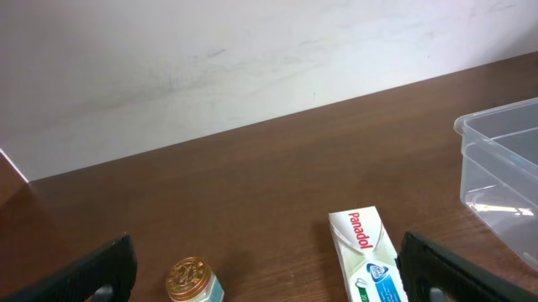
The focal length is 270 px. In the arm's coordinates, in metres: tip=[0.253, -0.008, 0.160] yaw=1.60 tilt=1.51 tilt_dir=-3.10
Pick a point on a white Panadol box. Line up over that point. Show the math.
White Panadol box: pixel (370, 256)
Going straight down, the gripper lands: below the image
Offset right in the image ~ 0.061 m
Offset up in the image ~ 0.098 m
Image right, in the arm's axes = (cos(yaw), sin(yaw)) = (cos(1.60), sin(1.60)) = (-0.029, 1.000)
Image up, in the arm's axes = (-sin(yaw), cos(yaw)) = (-1.000, -0.029)
Move = offset right * image right + offset up * image up = 0.061 * (-0.029, 1.000) + 0.098 * (-1.000, -0.029) = (-0.100, 0.058) m
Goal = tip + move = (0.253, -0.008) + (-0.100, 0.058) = (0.153, 0.050) m
Length of the move = sqrt((-0.100)**2 + 0.058**2) = 0.116 m
Lined up before the move (within 0.02 m)? 0.116 >= 0.02, so no
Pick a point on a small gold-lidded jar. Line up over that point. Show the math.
Small gold-lidded jar: pixel (192, 281)
Going straight down, the gripper lands: below the image
Offset right in the image ~ -0.095 m
Offset up in the image ~ 0.082 m
Image right, in the arm's axes = (cos(yaw), sin(yaw)) = (cos(1.60), sin(1.60)) = (-0.029, 1.000)
Image up, in the arm's axes = (-sin(yaw), cos(yaw)) = (-1.000, -0.029)
Move = offset right * image right + offset up * image up = -0.095 * (-0.029, 1.000) + 0.082 * (-1.000, -0.029) = (-0.079, -0.097) m
Goal = tip + move = (0.253, -0.008) + (-0.079, -0.097) = (0.174, -0.105) m
Length of the move = sqrt((-0.079)**2 + (-0.097)**2) = 0.125 m
Lined up before the move (within 0.02 m)? 0.125 >= 0.02, so no
